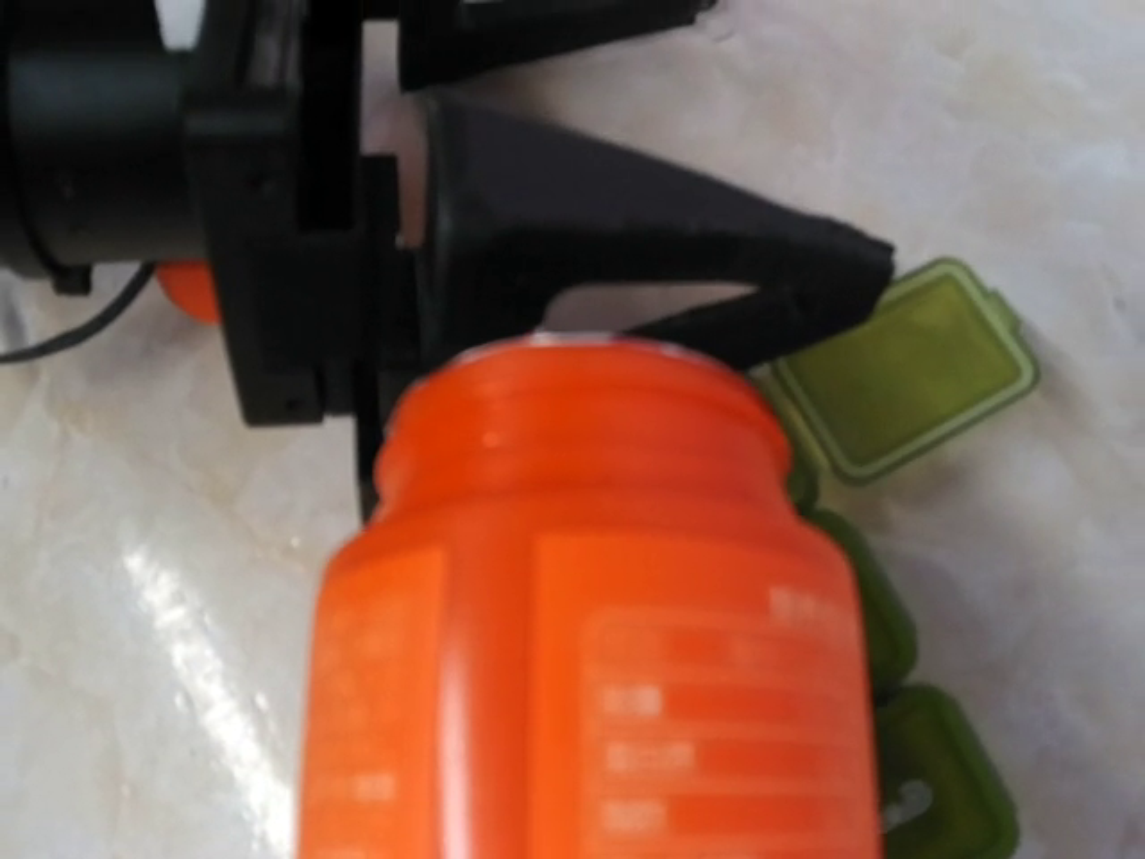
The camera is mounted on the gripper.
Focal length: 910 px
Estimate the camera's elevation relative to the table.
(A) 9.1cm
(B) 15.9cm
B
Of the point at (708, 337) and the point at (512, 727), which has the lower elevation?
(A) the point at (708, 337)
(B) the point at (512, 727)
A
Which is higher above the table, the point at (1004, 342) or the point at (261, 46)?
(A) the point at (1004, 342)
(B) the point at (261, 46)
B
